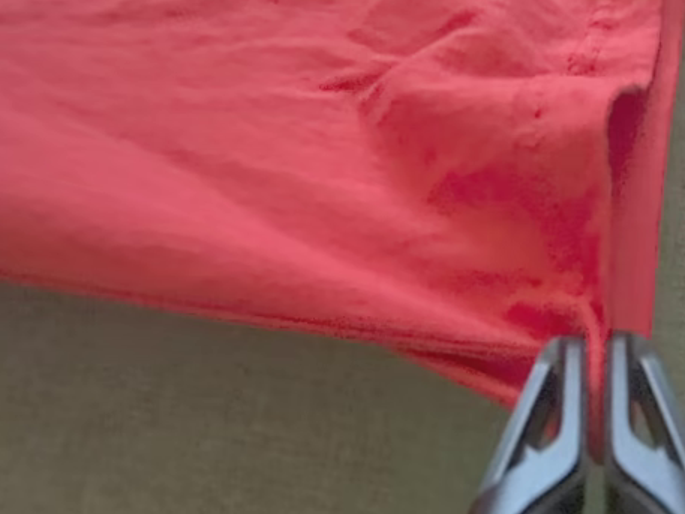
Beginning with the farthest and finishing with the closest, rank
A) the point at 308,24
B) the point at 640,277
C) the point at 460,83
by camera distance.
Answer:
the point at 308,24 → the point at 460,83 → the point at 640,277

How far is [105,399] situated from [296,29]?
106mm

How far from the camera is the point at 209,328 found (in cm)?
19.0

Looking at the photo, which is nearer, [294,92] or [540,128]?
[540,128]

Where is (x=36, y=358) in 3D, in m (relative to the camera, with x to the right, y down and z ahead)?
(-0.067, 0.023, 0.197)

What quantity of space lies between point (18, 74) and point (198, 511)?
0.409 ft

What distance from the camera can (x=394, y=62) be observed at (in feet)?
0.658

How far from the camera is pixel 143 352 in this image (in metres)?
0.192

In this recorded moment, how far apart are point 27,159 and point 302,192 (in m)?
0.066

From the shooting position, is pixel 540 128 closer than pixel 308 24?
Yes

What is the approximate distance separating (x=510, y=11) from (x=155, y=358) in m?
0.123

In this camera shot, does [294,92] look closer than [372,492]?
No

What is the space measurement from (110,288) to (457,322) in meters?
0.082

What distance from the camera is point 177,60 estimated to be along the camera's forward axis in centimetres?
21.9

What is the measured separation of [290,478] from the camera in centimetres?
17.4

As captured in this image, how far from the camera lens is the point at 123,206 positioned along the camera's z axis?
19.0cm

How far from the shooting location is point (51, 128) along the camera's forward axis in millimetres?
210

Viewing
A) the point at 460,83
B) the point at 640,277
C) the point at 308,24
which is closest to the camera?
the point at 640,277

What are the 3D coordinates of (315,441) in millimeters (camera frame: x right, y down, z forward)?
(-5, 41, 176)

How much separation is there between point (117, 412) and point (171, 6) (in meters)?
0.114

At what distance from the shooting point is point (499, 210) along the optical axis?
16.3cm

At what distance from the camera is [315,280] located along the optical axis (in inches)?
6.73

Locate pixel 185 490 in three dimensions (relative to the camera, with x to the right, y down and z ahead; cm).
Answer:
(-3.2, 5.0, 17.8)
